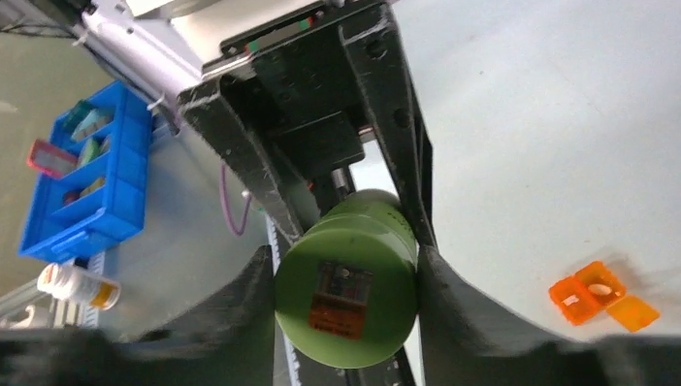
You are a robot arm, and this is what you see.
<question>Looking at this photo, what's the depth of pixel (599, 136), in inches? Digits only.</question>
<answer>18.2</answer>
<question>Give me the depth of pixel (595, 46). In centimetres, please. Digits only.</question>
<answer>51.9</answer>
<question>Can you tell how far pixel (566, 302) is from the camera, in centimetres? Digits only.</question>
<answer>37.9</answer>
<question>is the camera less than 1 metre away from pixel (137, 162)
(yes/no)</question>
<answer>yes</answer>
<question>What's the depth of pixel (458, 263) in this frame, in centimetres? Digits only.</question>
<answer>46.8</answer>
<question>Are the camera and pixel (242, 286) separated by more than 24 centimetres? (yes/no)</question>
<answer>no</answer>
